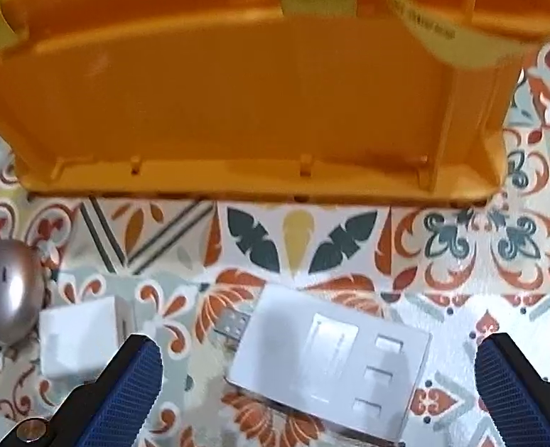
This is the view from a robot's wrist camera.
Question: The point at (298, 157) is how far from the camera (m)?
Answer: 0.216 m

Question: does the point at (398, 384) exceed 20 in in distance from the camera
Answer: No

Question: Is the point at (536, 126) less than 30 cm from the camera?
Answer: Yes

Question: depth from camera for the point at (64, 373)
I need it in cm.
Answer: 18.4 cm

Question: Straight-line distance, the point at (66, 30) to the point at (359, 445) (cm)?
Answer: 20.3 cm

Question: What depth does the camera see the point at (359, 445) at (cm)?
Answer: 16.9 cm

